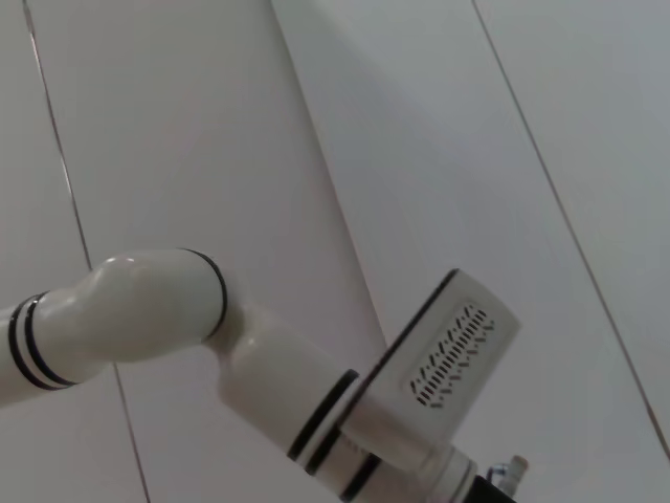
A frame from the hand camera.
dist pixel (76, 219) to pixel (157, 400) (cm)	27.6
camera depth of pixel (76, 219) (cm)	89.1
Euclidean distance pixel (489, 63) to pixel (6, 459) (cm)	76.3
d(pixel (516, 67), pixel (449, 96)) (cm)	9.5
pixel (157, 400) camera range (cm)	86.0
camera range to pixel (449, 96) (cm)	72.5
